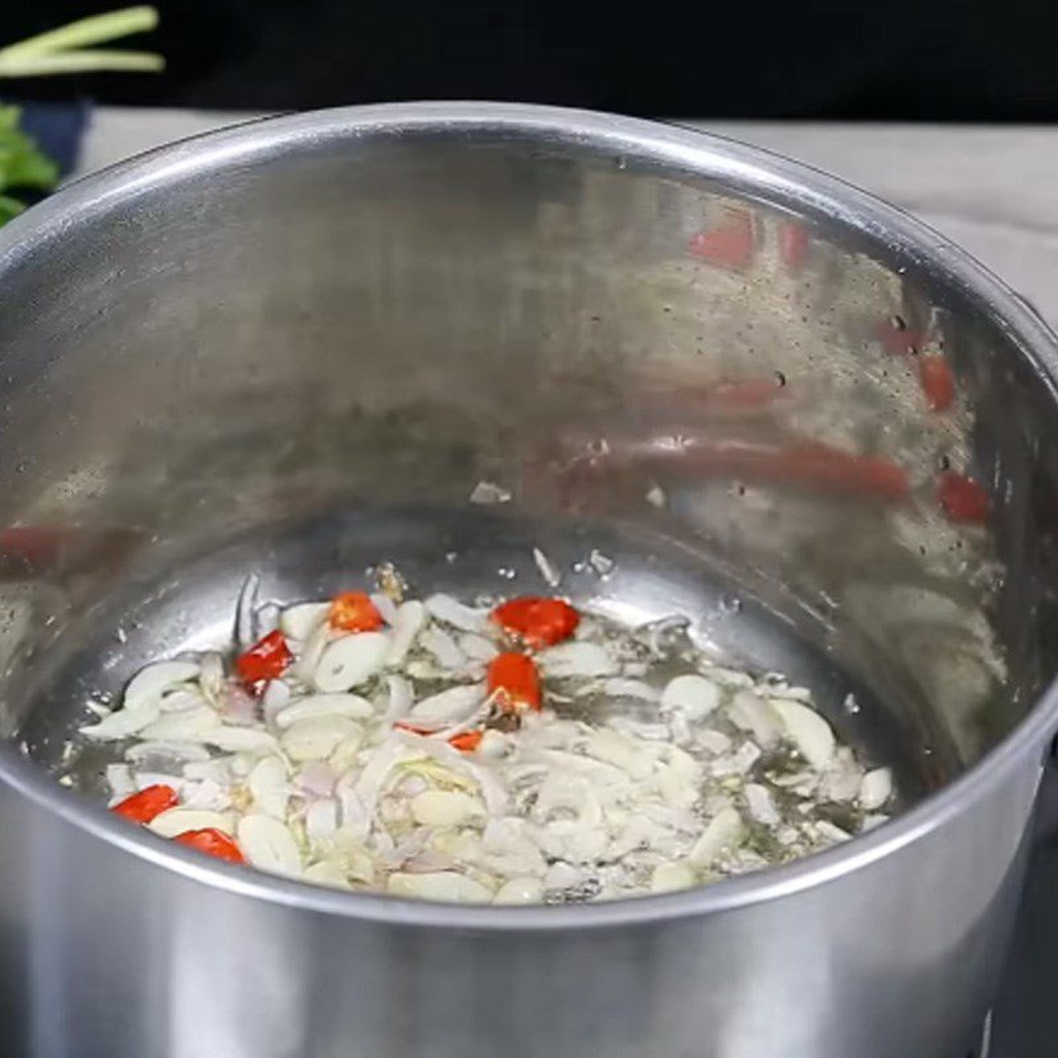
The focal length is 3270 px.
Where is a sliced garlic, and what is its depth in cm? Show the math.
Position in the image: (439, 888)
Edge pixels: (386, 882), (491, 893)
Apparent size = √((491 - 386)² + (893 - 882)²) = 106 px
Actual size ≈ 2.0 cm
Distance from the camera = focal length × actual size / apparent size = 3270 × 2.0 / 106 = 61.7 cm
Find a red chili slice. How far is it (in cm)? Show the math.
Position in the image: (537, 619)
Edge pixels: (491, 614), (577, 624)
Apparent size = √((577 - 491)² + (624 - 614)²) = 87 px
Actual size ≈ 1.9 cm
Distance from the camera = focal length × actual size / apparent size = 3270 × 1.9 / 87 = 71.4 cm
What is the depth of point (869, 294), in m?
0.662
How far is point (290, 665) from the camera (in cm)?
70.9
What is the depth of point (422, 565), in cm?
73.4
